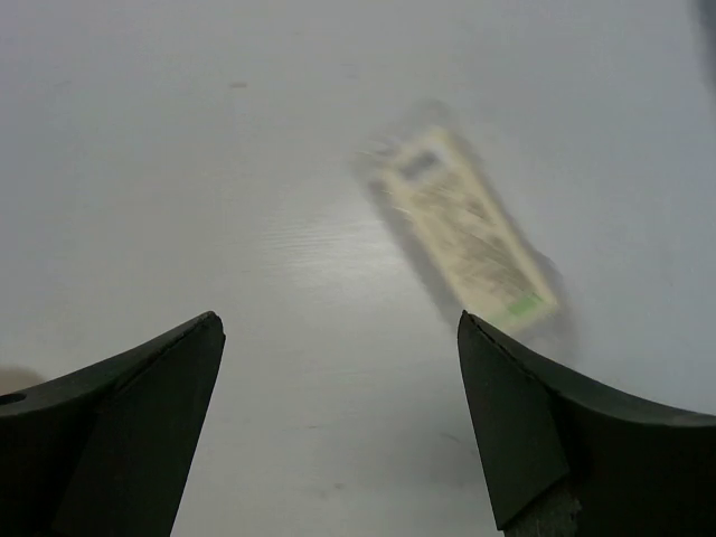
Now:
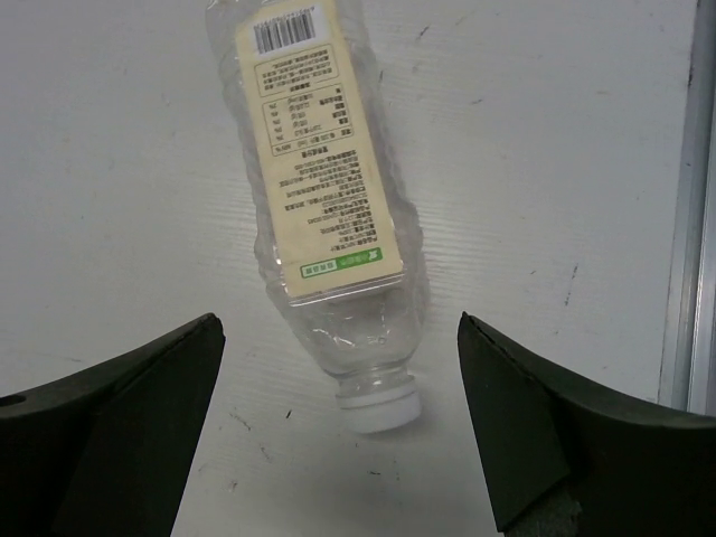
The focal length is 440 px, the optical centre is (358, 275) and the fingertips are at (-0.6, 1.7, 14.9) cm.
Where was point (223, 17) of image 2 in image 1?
[368, 165]
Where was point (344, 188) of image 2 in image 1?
[501, 263]
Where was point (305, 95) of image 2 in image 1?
[453, 208]
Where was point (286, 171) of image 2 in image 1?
[456, 261]
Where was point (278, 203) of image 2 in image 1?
[457, 282]
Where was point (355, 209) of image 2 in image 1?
[513, 274]
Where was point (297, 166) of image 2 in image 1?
[462, 256]
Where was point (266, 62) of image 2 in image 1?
[418, 192]
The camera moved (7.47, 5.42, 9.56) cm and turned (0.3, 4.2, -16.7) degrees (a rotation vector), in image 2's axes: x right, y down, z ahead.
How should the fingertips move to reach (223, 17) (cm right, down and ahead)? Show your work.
In image 1: (368, 165)
Lens distortion: small
Corrected for the turn = (368, 165) rotated by (-0.3, -4.2, 16.7) degrees = (367, 170)
Parallax in y = 170 - 17 = 153 px
Pixels from centre = 170 - 275 = -105 px
Depth = (focal length × move down - pixels from centre × move ahead) / parallax = (440 × 5.42 - (-105) × 9.56) / 153 = (2384.8 - (-1003.8)) / 153 = 3388.6 / 153 = 22.1 cm
Right of the camera ≈ -6.9 cm
Down from the camera ≈ -13.1 cm
From the fingertips = (right, down, depth) - fingertips = (-6.9, -13.1, 22.1) - (-0.6, 1.7, 14.9) = (-6.3, -14.8, 7.2) cm
Would the fingertips close on that exact spot? no
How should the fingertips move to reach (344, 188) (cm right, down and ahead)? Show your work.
In image 1: (501, 263)
Lens distortion: small
Corrected for the turn = (501, 263) rotated by (-0.3, -4.2, 16.7) degrees = (464, 302)
Parallax in x = 464 - 344 = 120 px
Pixels from centre = 464 - 358 = 106 px
Depth = (focal length × move right - pixels from centre × move ahead) / parallax = (440 × 7.47 - 106 × 9.56) / 120 = (3286.8 - 1013.36) / 120 = 2273.44 / 120 = 18.9 cm
Right of the camera = (x - centre x) × depth / focal length = (344 - 358) × 18.9 / 440 = -0.6 cm
Down from the camera = (y - centre y) × depth / focal length = (188 - 275) × 18.9 / 440 = -3.7 cm
From the fingertips = (right, down, depth) - fingertips = (-0.6, -3.7, 18.9) - (-0.6, 1.7, 14.9) = (0.0, -5.4, 4.0) cm
Would the fingertips close on that exact spot? no
